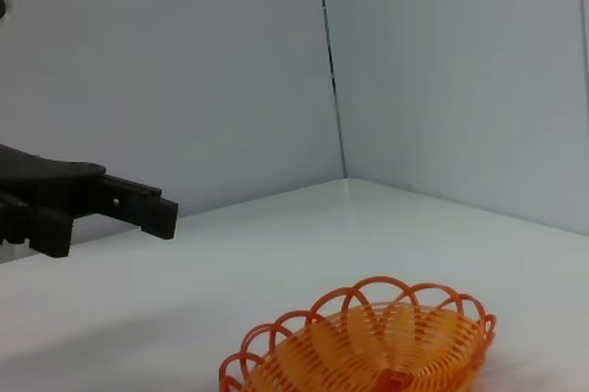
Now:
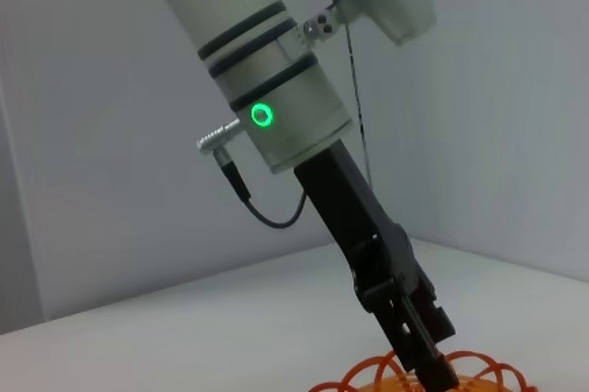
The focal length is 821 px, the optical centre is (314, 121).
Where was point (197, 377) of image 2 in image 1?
[169, 310]
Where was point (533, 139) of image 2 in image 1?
[499, 88]
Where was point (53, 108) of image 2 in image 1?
[25, 48]
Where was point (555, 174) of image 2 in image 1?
[519, 122]
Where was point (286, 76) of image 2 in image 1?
moved
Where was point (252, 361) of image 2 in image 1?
[222, 295]
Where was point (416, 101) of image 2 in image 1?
[387, 50]
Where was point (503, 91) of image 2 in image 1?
[472, 41]
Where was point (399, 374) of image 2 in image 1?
[364, 305]
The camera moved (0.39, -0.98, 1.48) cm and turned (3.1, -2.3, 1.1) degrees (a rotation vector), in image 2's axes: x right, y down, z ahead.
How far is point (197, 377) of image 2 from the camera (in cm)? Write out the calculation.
In image 1: (169, 310)
Lens distortion: small
With the camera's turn undone = (169, 310) rotated by (-3.1, 2.3, -1.1) degrees = (205, 359)
Shift in y = 359 - 377 = -18 px
Pixels from centre = 359 - 121 = 238 px
Depth = (focal length × move down - pixels from centre × move ahead) / shift = (821 × (-0.98) - 238 × 1.48) / (-18) = (-804.58 - 352.24) / (-18) = -1156.82 / (-18) = 64.3 cm
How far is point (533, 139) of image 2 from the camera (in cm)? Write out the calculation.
In image 1: (499, 88)
Lens distortion: small
With the camera's turn undone = (499, 88) rotated by (-3.1, 2.3, -1.1) degrees = (534, 128)
Shift in y = 128 - 139 = -11 px
Pixels from centre = 128 - 121 = 7 px
Depth = (focal length × move down - pixels from centre × move ahead) / shift = (821 × (-0.98) - 7 × 1.48) / (-11) = (-804.58 - 10.36) / (-11) = -814.94 / (-11) = 74.1 cm
